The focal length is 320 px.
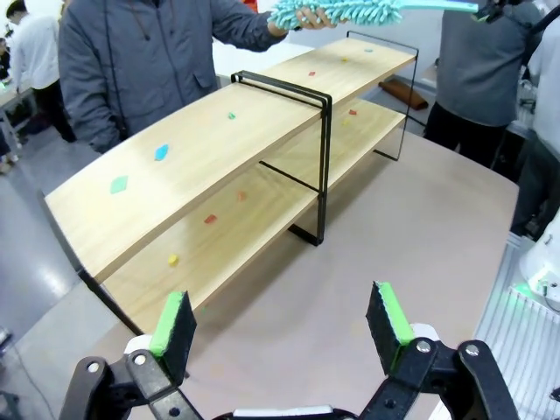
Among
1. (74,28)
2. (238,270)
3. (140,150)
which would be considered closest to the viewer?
(140,150)

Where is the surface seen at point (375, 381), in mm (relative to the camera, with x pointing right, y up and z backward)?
(172, -298, -498)

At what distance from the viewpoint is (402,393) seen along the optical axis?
0.246 ft

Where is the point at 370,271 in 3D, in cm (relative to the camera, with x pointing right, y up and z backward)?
(19.6, -12.3, -65.9)

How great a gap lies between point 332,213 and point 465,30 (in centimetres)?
76.3

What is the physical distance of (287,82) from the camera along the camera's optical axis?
0.490 metres

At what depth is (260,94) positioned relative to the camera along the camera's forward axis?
512 mm

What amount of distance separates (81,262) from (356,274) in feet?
1.736

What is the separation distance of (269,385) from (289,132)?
1.389ft

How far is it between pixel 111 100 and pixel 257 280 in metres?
0.598

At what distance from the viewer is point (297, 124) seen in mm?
438

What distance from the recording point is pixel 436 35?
2593 millimetres

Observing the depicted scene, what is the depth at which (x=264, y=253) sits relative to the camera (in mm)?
708

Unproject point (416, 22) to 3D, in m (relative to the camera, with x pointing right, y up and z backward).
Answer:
(1.400, 1.964, -2.610)

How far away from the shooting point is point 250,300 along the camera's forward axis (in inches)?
24.68

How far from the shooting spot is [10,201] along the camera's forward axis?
7.200ft

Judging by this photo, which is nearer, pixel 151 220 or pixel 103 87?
pixel 151 220

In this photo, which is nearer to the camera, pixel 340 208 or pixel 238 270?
pixel 238 270

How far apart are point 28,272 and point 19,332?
0.467 metres

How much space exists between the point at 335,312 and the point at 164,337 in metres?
0.536

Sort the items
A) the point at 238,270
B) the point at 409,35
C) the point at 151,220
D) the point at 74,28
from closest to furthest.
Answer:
1. the point at 151,220
2. the point at 238,270
3. the point at 74,28
4. the point at 409,35

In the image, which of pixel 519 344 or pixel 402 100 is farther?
pixel 402 100

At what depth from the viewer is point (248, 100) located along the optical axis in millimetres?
498
